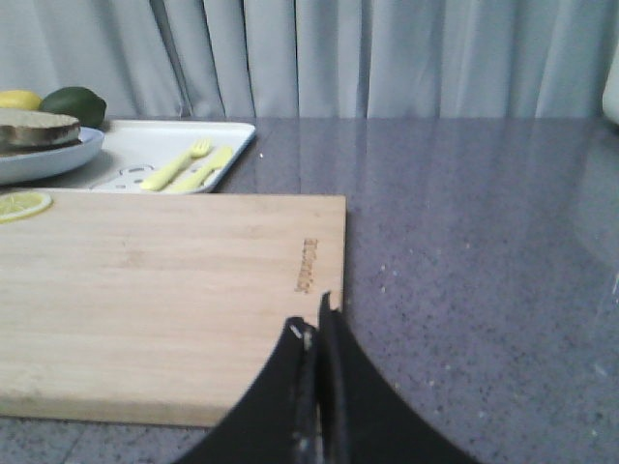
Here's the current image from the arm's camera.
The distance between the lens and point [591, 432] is 0.210 m.
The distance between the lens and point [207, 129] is 0.672 m.
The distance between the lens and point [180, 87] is 0.762 m.
